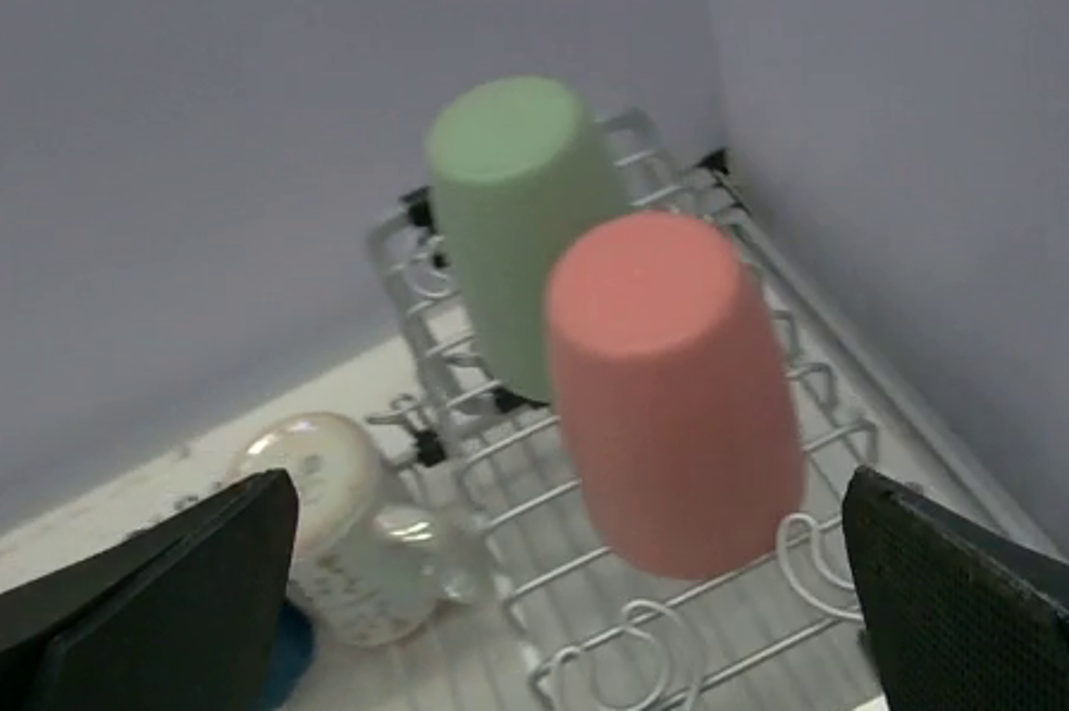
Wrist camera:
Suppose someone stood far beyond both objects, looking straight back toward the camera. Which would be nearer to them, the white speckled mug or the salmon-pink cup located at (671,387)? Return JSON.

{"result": "the white speckled mug"}

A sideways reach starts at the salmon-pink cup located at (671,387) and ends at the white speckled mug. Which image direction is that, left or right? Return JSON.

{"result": "left"}

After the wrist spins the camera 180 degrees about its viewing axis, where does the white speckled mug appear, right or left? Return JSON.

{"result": "right"}

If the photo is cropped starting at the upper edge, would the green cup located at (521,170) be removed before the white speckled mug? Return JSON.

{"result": "yes"}

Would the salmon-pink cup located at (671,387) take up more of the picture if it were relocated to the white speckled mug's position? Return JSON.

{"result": "no"}

